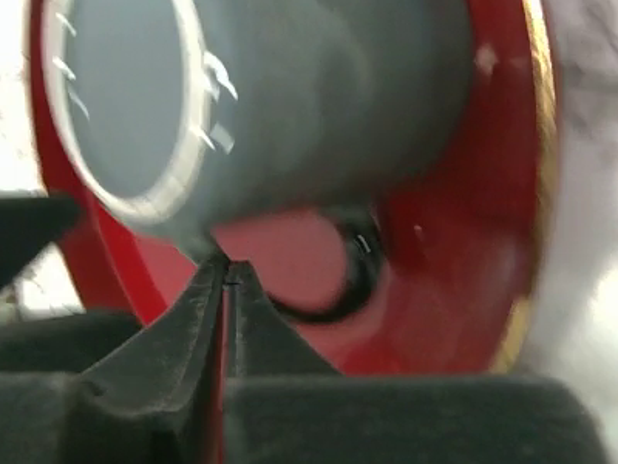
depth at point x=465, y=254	18.6 centimetres
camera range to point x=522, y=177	16.7 centimetres
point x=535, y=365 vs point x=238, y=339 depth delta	9.0 centimetres
